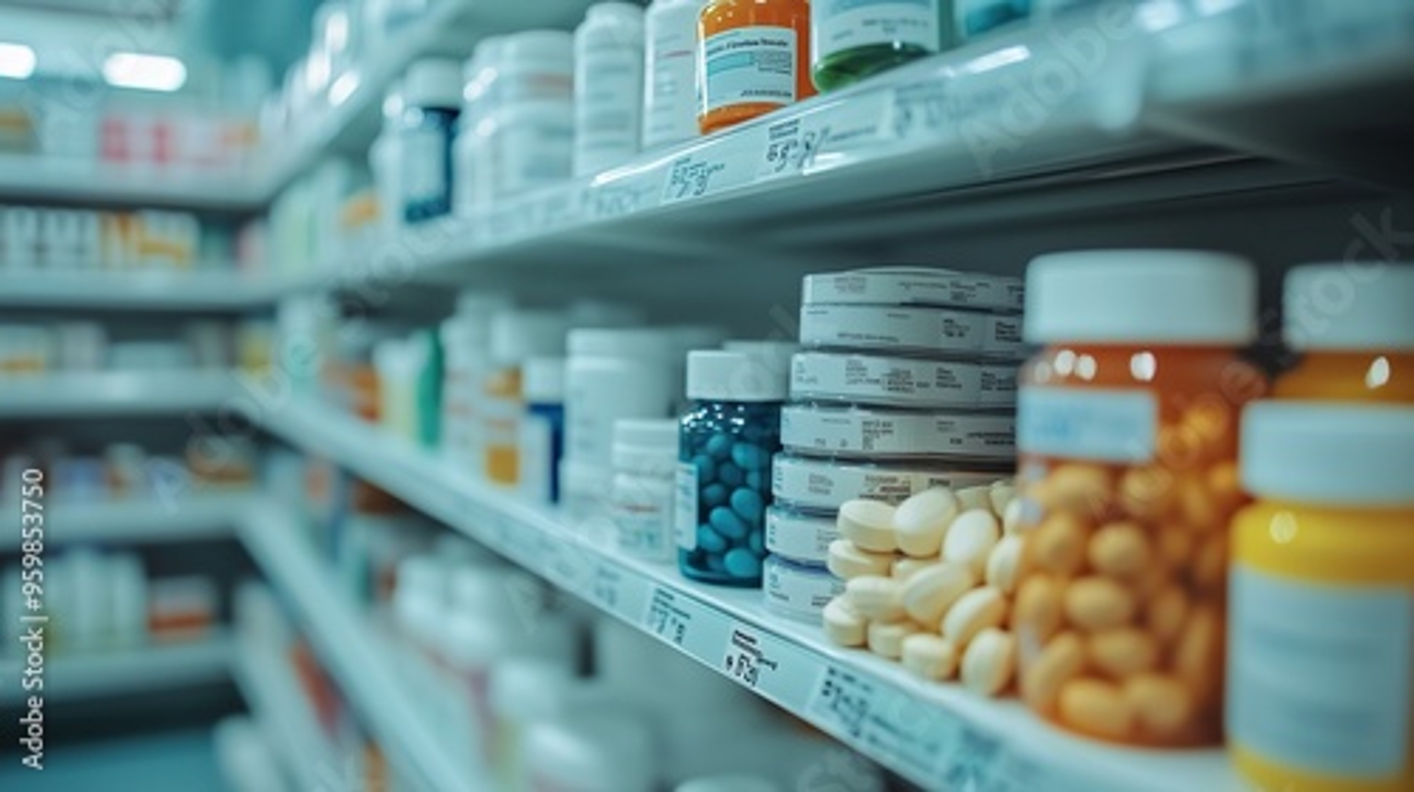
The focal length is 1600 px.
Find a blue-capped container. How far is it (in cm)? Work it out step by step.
Location: (728, 465)
Endpoints: (719, 584), (736, 352)
Span in the image = sqrt((736 - 719)**2 + (584 - 352)**2) = 233 px
Physical span ~ 8.3 cm
Distance from the camera = focal length * physical span / span in the image = 1600 * 8.3 / 233 = 57.0 cm
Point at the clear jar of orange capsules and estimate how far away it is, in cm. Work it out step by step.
Location: (1129, 487)
Endpoints: (1124, 742), (1141, 255)
Span in the image = sqrt((1141 - 1124)**2 + (742 - 255)**2) = 487 px
Physical span ~ 12.1 cm
Distance from the camera = focal length * physical span / span in the image = 1600 * 12.1 / 487 = 39.8 cm
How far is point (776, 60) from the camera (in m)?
0.54
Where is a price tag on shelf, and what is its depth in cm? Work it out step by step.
Location: (883, 719)
Endpoints: (815, 685), (962, 787)
Span in the image = sqrt((962 - 815)**2 + (787 - 685)**2) = 179 px
Physical span ~ 5.0 cm
Distance from the camera = focal length * physical span / span in the image = 1600 * 5.0 / 179 = 44.7 cm
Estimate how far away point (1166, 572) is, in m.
0.40
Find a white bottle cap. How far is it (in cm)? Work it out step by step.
Location: (1141, 298)
Endpoints: (1027, 295), (1254, 298)
Span in the image = sqrt((1254 - 1027)**2 + (298 - 295)**2) = 227 px
Physical span ~ 5.6 cm
Distance from the camera = focal length * physical span / span in the image = 1600 * 5.6 / 227 = 39.5 cm
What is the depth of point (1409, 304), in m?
0.39
